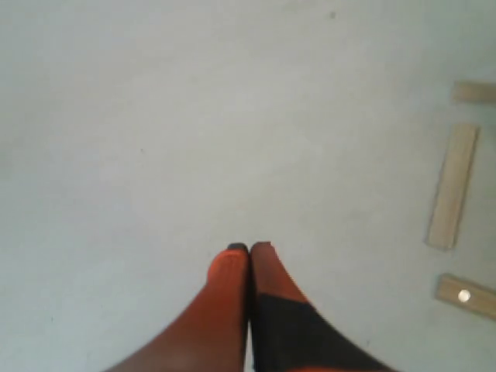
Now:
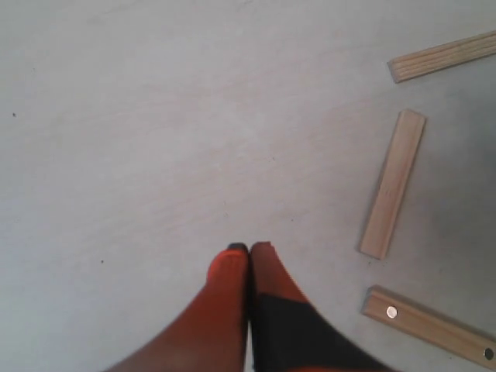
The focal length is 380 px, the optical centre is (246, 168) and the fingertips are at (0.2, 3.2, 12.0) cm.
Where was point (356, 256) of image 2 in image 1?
[425, 247]
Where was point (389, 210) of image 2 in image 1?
[452, 206]
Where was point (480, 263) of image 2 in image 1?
out of view
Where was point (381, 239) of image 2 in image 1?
[447, 233]
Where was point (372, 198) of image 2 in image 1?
[435, 197]
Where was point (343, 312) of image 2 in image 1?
[418, 296]
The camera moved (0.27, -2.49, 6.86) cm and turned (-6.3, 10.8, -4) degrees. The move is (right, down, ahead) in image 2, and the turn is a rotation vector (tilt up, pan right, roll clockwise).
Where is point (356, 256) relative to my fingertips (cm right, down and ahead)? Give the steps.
In image 1: (425, 247)
Lens distortion: small
Without the rotation = (425, 247) rotated by (6.3, -10.8, 4) degrees = (338, 209)
Shift in y = 209 - 256 = -47 px
Pixels from centre = 209 - 168 = 41 px
Depth = (focal length * move down - pixels from centre * move ahead) / shift = (380 * (-2.49) - 41 * 6.86) / (-47) = (-946.2 - 281.26) / (-47) = -1227.46 / (-47) = 26.1 cm
Right of the camera = (x - centre x) * depth / focal length = (356 - 246) * 26.1 / 380 = 7.6 cm
Down from the camera = (y - centre y) * depth / focal length = (256 - 168) * 26.1 / 380 = 6.0 cm
From the fingertips = (right, down, depth) - fingertips = (7.6, 6.0, 26.1) - (0.2, 3.2, 12.0) = (7.4, 2.8, 14.1) cm
Would closing now pinch that exact spot? no
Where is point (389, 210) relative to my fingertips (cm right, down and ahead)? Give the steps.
In image 1: (452, 206)
Lens distortion: small
Without the rotation = (452, 206) rotated by (6.3, -10.8, 4) degrees = (365, 173)
Shift in y = 173 - 210 = -37 px
Pixels from centre = 173 - 168 = 5 px
Depth = (focal length * move down - pixels from centre * move ahead) / shift = (380 * (-2.49) - 5 * 6.86) / (-37) = (-946.2 - 34.3) / (-37) = -980.5 / (-37) = 26.5 cm
Right of the camera = (x - centre x) * depth / focal length = (389 - 246) * 26.5 / 380 = 10.0 cm
Down from the camera = (y - centre y) * depth / focal length = (210 - 168) * 26.5 / 380 = 2.9 cm
From the fingertips = (right, down, depth) - fingertips = (10.0, 2.9, 26.5) - (0.2, 3.2, 12.0) = (9.8, -0.3, 14.5) cm
Would closing now pinch that exact spot? no
